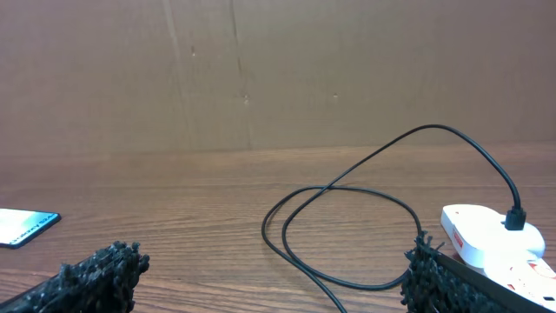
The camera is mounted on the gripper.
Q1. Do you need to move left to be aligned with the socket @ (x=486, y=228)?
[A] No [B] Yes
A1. A

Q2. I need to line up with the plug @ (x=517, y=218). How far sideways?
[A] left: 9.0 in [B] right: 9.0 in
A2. B

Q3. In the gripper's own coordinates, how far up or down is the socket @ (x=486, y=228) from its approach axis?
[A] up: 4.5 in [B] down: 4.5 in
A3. B

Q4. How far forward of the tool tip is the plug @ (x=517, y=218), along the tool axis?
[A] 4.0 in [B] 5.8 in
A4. B

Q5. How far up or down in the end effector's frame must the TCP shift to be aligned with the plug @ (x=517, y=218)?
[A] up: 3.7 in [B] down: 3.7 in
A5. B

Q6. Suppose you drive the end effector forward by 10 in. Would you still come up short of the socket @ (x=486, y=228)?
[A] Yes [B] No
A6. B

